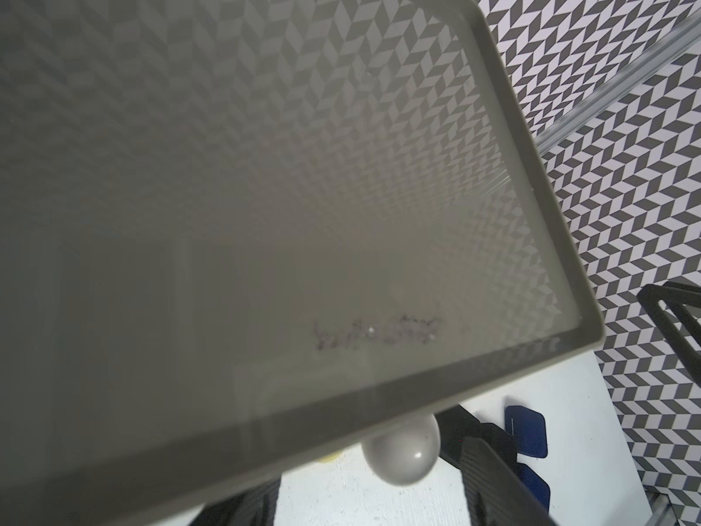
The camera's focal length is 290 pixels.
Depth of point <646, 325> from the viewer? 21.9 inches
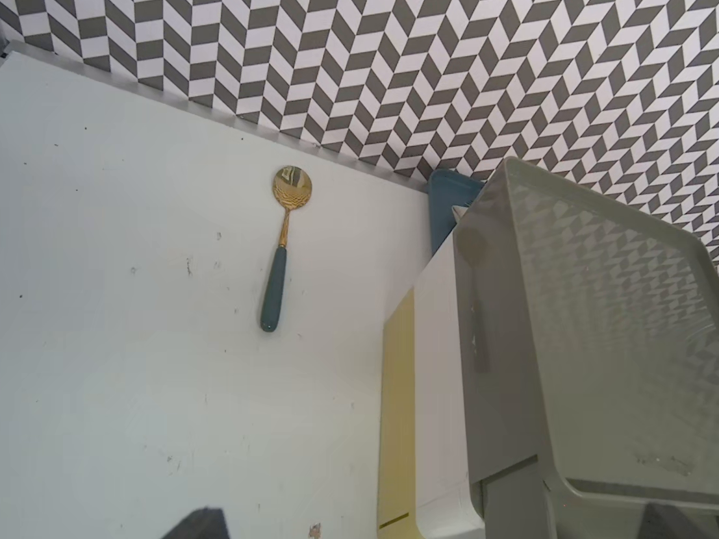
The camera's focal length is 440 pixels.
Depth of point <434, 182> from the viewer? 23.0 inches
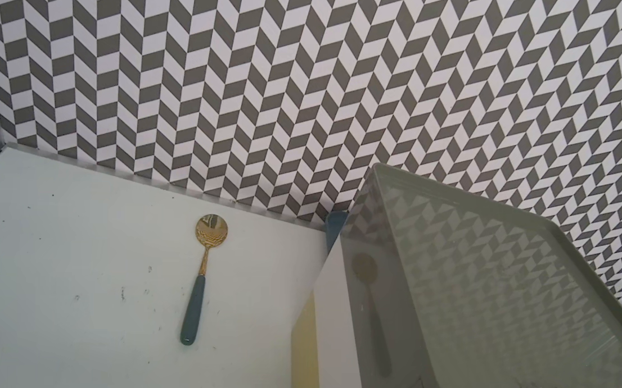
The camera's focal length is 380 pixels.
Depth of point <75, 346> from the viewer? 13.3 inches
